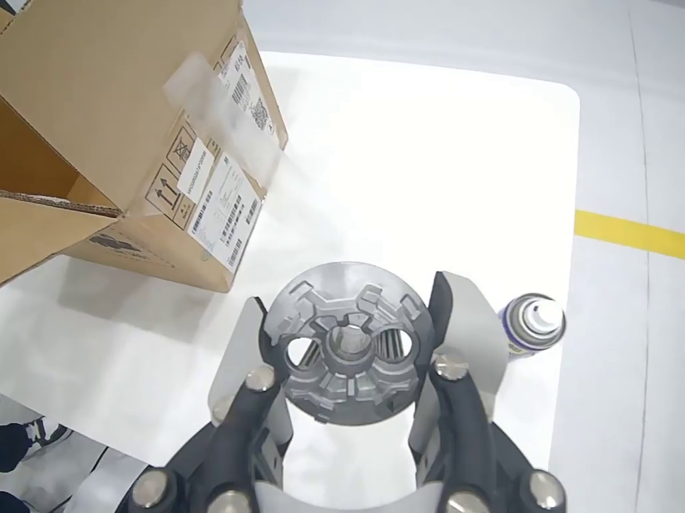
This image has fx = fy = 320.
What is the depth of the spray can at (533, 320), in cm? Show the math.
True span ~ 4.3 cm
Endpoints: (526, 293), (542, 350)
Apparent span = sqrt((542 - 526)**2 + (350 - 293)**2) = 59 px
Distance from the camera = focal length * true span / apparent span = 320 * 4.3 / 59 = 23.3 cm
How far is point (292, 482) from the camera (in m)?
0.302
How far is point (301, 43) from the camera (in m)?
1.373
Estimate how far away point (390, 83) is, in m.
0.438
